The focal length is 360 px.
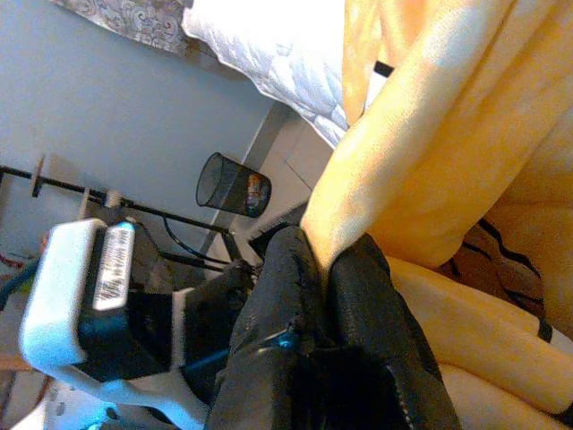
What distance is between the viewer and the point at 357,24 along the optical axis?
0.278 meters

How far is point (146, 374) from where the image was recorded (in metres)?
0.113

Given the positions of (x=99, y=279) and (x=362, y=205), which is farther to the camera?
(x=99, y=279)

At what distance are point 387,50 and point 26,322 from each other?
0.242m

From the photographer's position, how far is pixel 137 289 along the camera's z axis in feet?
0.356

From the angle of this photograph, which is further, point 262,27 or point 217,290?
point 262,27

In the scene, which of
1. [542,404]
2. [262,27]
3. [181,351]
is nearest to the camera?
[542,404]

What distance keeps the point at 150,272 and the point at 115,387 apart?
36 mm

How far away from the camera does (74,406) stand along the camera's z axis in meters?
0.151

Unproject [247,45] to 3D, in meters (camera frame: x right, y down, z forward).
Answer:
(-0.067, -0.289, 0.628)

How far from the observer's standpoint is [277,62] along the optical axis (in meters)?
0.512

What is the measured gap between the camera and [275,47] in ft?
1.681

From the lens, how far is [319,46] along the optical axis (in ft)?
1.252

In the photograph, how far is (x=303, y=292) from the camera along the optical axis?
0.210 feet

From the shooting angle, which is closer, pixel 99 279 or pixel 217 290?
pixel 99 279

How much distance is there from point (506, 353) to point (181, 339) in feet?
0.342

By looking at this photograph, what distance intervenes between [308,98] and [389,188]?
400 mm

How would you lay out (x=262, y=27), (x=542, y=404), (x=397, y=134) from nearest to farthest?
1. (x=397, y=134)
2. (x=542, y=404)
3. (x=262, y=27)

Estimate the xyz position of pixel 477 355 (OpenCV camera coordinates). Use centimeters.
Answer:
(4.9, 3.7, 9.1)

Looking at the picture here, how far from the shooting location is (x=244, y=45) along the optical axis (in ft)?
2.109

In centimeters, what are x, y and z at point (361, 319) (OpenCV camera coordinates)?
(1.3, 1.9, 6.2)
